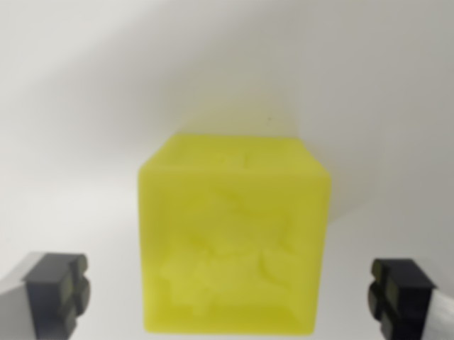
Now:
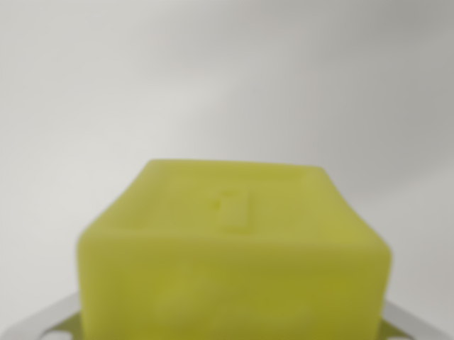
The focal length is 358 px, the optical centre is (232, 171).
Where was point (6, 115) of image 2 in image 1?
out of view
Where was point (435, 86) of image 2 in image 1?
out of view
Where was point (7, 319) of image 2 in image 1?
out of view
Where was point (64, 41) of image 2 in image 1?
out of view
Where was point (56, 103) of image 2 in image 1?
out of view
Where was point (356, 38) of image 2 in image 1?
out of view
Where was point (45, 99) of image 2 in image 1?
out of view
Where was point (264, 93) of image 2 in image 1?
[295, 126]
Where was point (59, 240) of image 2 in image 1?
out of view
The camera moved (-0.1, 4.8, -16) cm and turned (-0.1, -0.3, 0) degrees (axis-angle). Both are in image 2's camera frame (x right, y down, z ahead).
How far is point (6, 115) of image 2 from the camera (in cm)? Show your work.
Match in image 1: out of view, so can't triangulate
Estimated depth: about 31.4 cm
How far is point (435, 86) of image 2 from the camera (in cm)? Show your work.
Match in image 1: out of view, so can't triangulate
Estimated depth: about 30.4 cm
